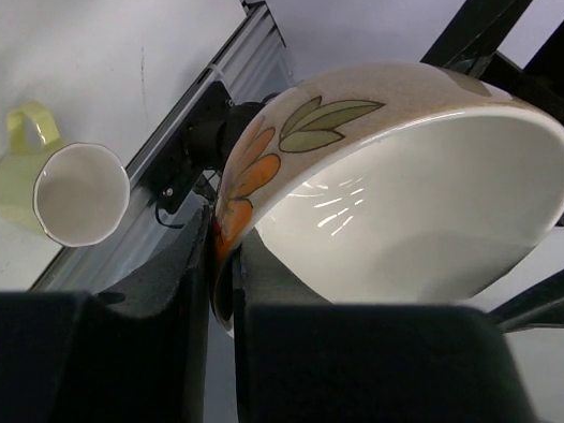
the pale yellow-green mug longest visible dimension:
114 mm
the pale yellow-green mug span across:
72 mm
